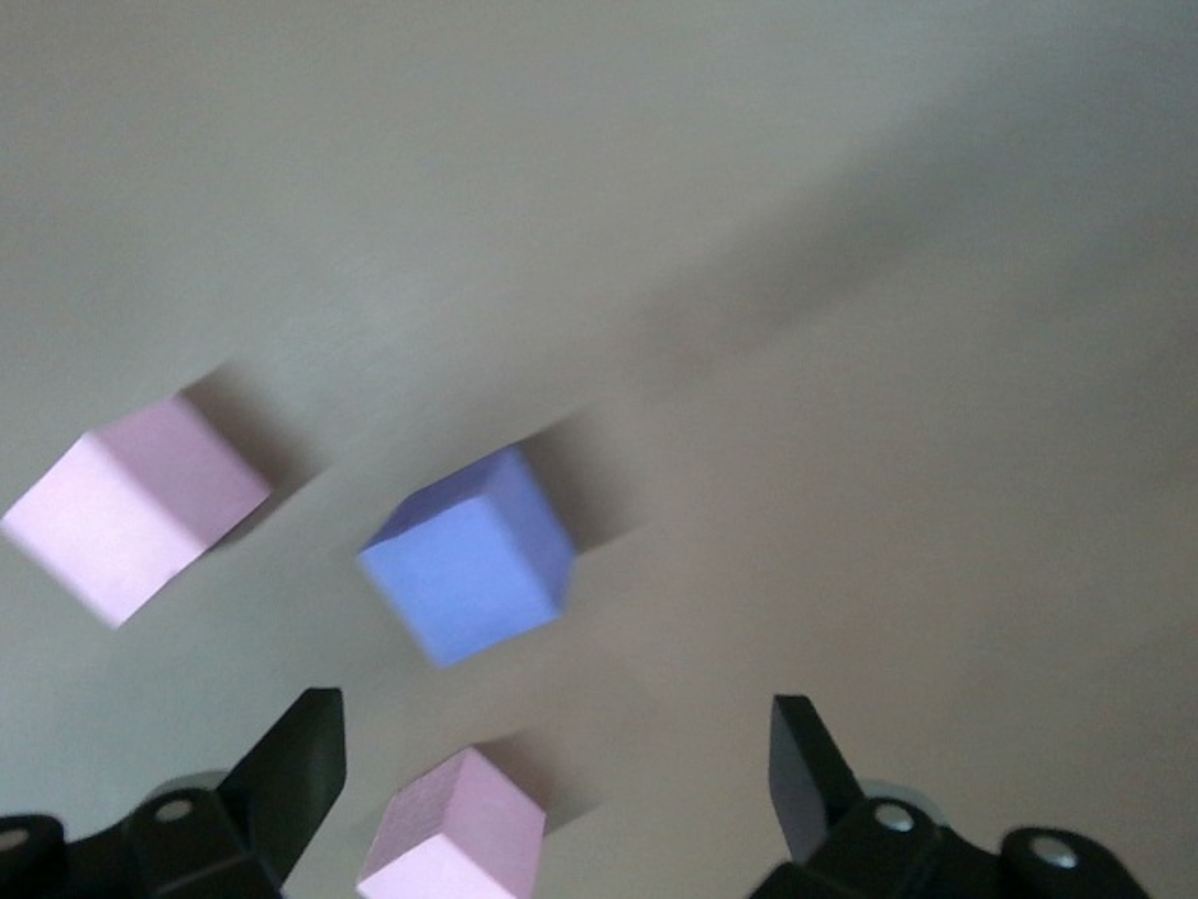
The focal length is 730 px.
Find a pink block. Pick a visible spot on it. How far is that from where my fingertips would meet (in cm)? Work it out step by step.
Where the fingertips would meet: at (559, 732), depth ≈ 16.4 cm
Pink block: at (146, 487), depth ≈ 29.0 cm
Ahead = object depth - fingertip depth = 29.0 - 16.4 = 12.6 cm
Right of the fingertips ≈ -17.4 cm
Down from the fingertips ≈ -5.0 cm
Distance = √(ahead² + right² + down²) = √(12.6² + (-17.4)² + (-5.0)²) = 22.1 cm
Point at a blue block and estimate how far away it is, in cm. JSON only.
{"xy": [472, 557], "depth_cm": 28.8}
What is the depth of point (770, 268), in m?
0.299
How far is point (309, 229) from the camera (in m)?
0.304
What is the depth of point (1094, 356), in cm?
30.4
